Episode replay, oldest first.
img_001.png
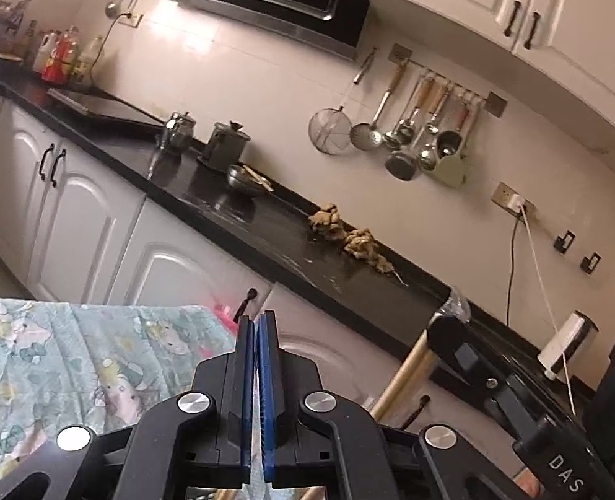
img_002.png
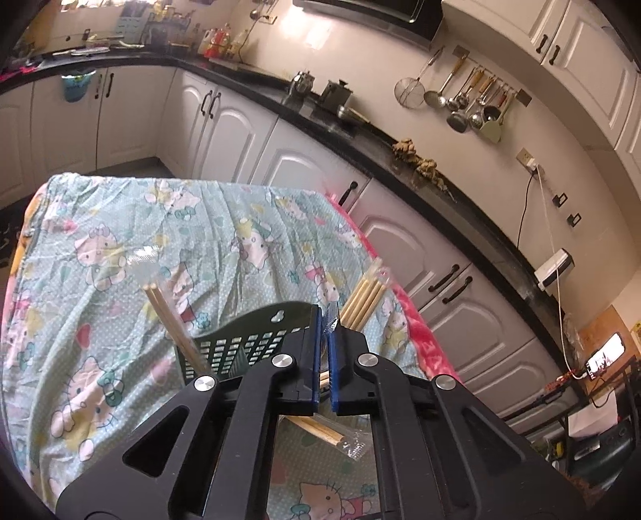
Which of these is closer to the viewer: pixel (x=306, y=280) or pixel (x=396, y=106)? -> pixel (x=306, y=280)
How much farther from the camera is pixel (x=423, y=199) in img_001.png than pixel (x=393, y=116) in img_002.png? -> 19.5 centimetres
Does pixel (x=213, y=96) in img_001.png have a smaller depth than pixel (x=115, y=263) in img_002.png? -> no
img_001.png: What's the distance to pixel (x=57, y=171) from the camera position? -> 95.9 centimetres
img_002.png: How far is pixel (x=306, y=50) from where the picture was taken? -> 106.6 centimetres
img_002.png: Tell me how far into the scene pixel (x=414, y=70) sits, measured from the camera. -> 88.3 centimetres
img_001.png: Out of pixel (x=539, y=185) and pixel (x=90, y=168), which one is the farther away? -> pixel (x=539, y=185)
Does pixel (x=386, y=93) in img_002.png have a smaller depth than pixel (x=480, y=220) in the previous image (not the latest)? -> yes
